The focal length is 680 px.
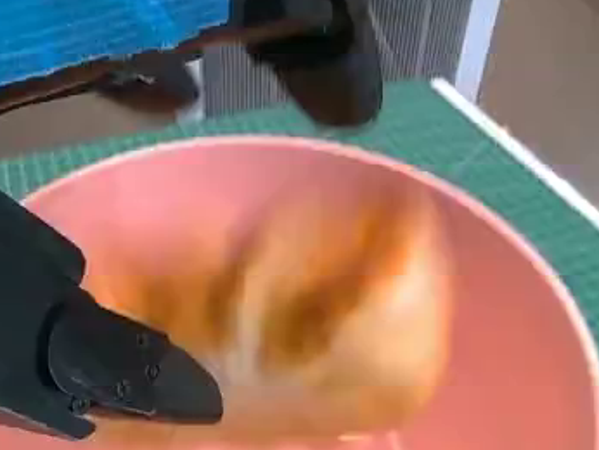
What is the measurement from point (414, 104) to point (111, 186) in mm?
285

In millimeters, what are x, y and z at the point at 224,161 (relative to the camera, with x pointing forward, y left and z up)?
(268, 30, 25)

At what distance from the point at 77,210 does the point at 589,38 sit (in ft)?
7.527

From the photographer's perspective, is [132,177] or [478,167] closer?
[132,177]

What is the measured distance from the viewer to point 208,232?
0.268 meters

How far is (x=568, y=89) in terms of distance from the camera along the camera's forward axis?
6.450 ft

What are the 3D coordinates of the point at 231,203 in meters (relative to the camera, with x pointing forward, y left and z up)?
(0.271, 0.028, 0.009)

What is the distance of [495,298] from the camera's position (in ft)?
0.790

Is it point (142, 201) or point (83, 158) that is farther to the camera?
point (83, 158)

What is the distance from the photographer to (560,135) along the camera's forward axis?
178.6 centimetres

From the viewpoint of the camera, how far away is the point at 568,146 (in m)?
1.753

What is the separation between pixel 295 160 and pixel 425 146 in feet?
0.631

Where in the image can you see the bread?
(324,307)

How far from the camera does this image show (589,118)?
1.859m

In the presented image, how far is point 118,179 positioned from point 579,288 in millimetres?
233

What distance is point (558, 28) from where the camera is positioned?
226.9 cm

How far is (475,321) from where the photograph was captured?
0.807 feet

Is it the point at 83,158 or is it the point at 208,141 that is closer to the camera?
the point at 208,141
